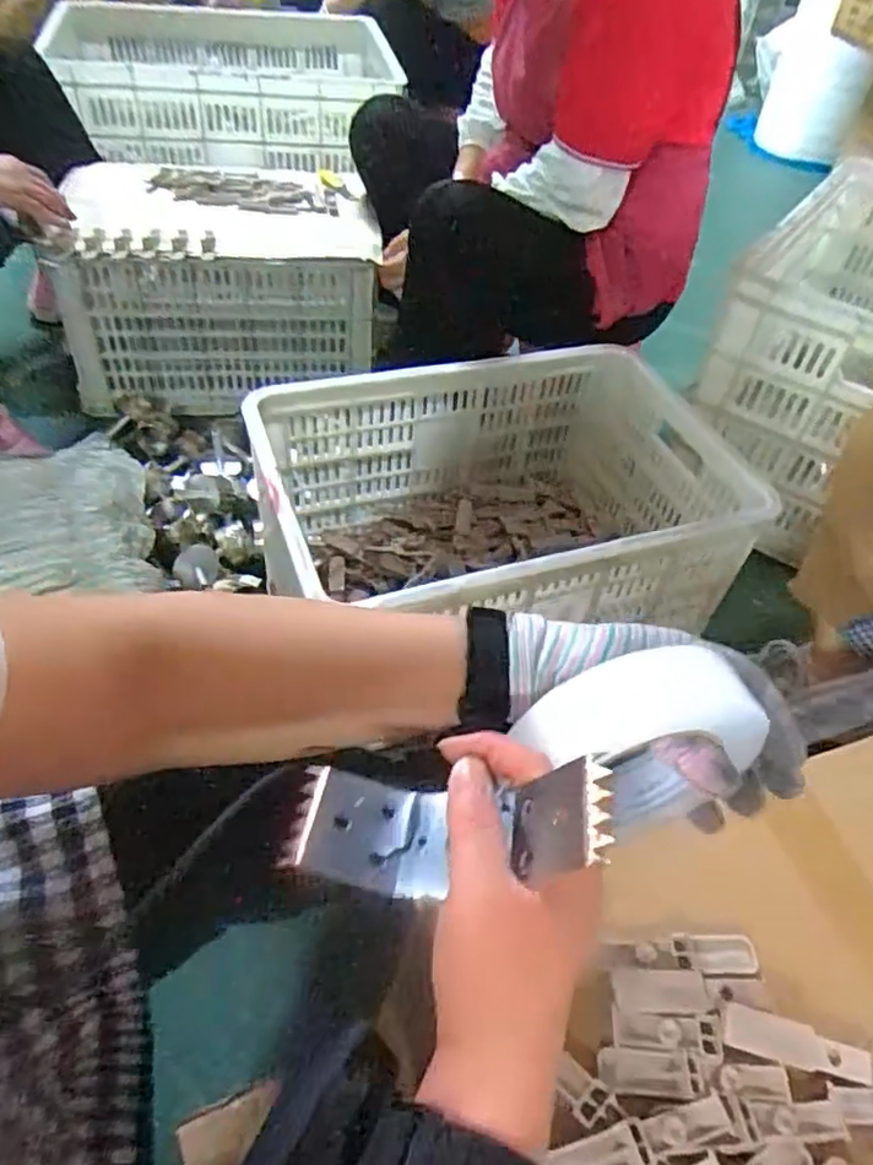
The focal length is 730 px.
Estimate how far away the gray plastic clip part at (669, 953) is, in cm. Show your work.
Endpoints: (599, 955), (757, 957)
Real size: about 9.3 cm
Size in pixels = sqrt((757 - 599)^2 + (957 - 955)^2) = 158 px
Distance = focal length * real size / size in pixels = 730 * 9.3 / 158 = 43.0 cm
